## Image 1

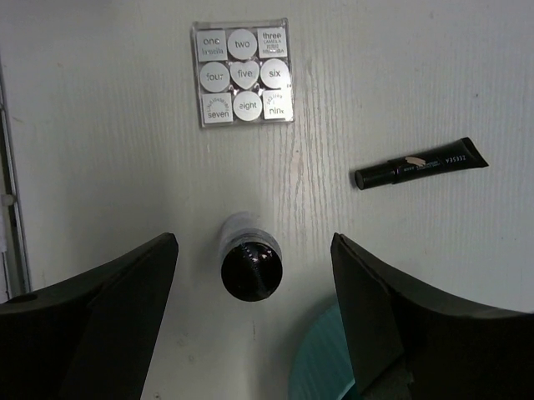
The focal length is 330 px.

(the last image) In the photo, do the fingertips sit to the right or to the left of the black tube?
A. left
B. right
A

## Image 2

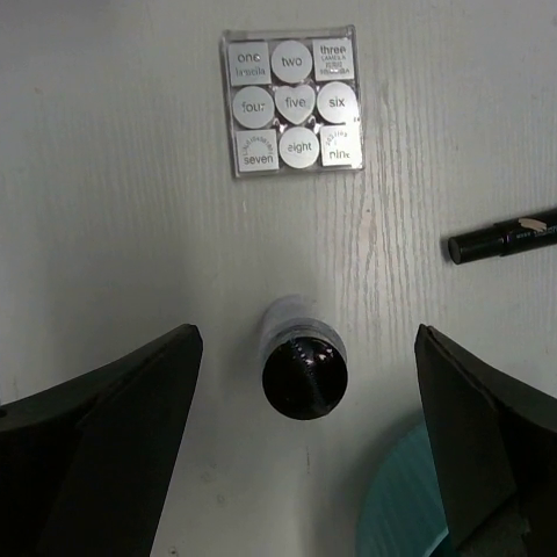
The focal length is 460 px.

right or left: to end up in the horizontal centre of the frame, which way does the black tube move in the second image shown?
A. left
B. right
A

